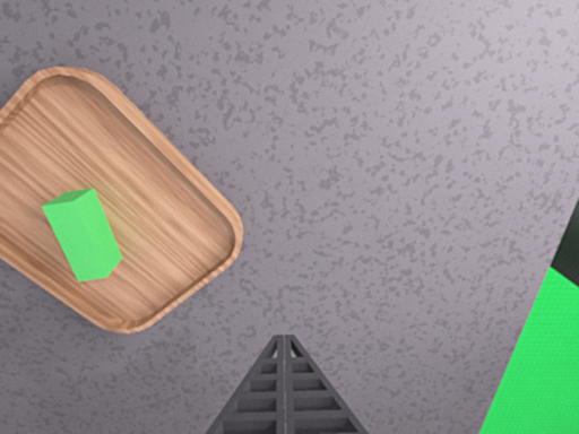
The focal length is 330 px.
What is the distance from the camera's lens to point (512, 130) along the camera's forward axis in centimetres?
25.1

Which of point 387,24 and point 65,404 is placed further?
point 65,404

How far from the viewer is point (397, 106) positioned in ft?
0.791

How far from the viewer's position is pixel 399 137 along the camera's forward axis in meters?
0.250

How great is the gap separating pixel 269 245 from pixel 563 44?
25.6 centimetres

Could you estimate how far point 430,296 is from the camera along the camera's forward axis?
12.32 inches

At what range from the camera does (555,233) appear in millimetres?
290

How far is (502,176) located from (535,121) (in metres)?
0.045

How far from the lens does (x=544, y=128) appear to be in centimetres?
25.1

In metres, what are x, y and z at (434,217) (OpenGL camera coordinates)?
(0.122, 0.000, -0.279)

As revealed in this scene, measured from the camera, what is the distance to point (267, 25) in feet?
0.712

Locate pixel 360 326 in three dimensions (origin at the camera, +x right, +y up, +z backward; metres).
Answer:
(0.069, -0.107, -0.325)

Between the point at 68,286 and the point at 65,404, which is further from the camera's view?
the point at 65,404

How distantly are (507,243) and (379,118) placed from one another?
165 mm

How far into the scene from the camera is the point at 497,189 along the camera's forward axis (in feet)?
0.887

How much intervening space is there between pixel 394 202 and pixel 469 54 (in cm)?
11.6

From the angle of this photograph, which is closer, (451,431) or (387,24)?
(387,24)
